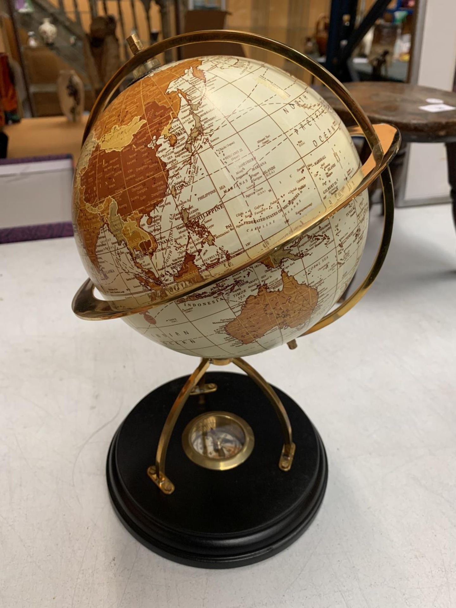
<question>Which one is closer up, the spot at pixel column 148, row 258 or the black round wooden base?</question>
<answer>spot at pixel column 148, row 258</answer>
<question>Quick one: depth of the desk globe at column 219, row 288 in millimeters?</question>
<answer>382</answer>
<question>So how far away from us is the compass in this picture in millimeters?</question>
<answer>525</answer>
<question>please estimate depth for the spot at pixel column 434, row 378
Give it in millimeters.</question>
<answer>640</answer>
<question>Which one is more distant from the lens: the spot at pixel column 392, row 399 or the spot at pixel column 171, row 144?</question>
<answer>spot at pixel column 392, row 399</answer>
